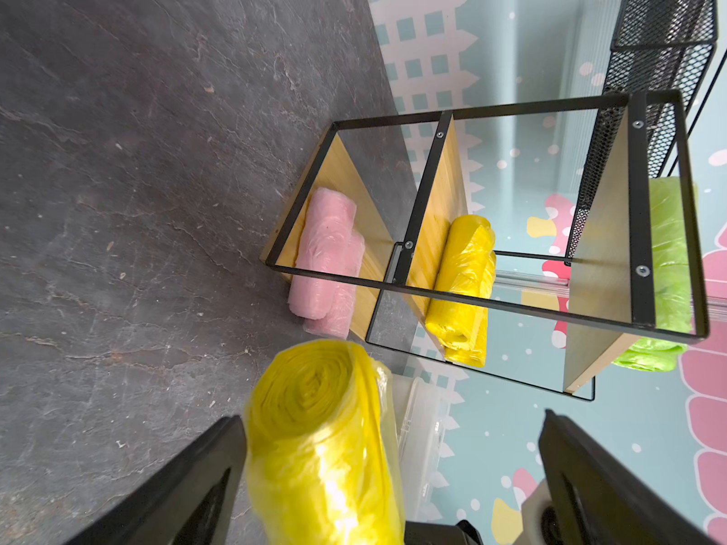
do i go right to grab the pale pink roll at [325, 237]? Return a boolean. False
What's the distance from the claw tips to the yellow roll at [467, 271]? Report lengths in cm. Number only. 25.4
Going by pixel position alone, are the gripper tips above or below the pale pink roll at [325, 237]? Below
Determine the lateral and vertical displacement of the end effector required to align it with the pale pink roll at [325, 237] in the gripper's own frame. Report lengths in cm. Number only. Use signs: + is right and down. [-7.3, 4.7]
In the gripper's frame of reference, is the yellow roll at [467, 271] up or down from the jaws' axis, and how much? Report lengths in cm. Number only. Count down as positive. 6.7
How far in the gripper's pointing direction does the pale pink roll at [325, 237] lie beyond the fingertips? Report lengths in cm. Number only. 27.2
